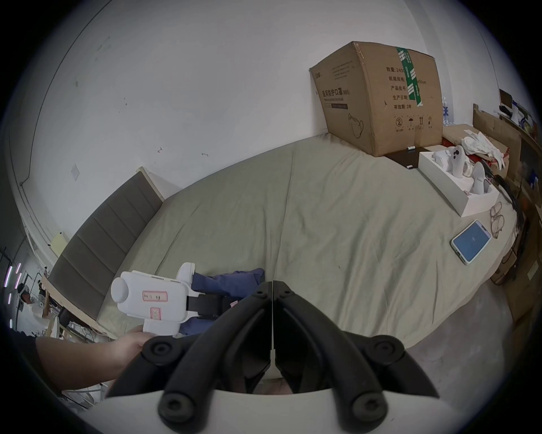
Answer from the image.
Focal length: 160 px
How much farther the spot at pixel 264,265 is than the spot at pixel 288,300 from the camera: 11.1 inches.
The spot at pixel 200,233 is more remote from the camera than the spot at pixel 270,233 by 5.2 inches.
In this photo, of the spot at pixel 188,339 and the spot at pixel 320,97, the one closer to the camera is the spot at pixel 188,339.
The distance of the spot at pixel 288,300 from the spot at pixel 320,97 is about 47.6 inches.
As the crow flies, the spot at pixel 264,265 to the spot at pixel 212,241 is 8.8 inches.
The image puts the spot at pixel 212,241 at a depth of 19.7 inches.
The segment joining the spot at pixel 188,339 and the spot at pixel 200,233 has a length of 22.2 inches.
